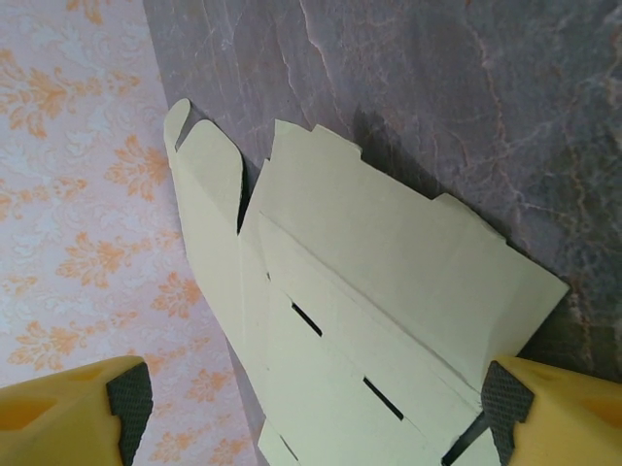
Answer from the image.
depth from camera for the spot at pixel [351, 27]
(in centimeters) I'd estimate 10.8 centimeters.
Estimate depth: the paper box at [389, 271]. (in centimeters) It's roughly 11.8 centimeters from the lens.
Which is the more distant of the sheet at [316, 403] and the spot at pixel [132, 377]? The sheet at [316, 403] is farther.
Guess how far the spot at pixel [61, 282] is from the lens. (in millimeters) The spot at pixel [61, 282] sits about 334 millimeters away.
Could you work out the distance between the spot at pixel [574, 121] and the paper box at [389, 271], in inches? Roughly 2.5 inches.
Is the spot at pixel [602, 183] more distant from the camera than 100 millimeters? Nope.
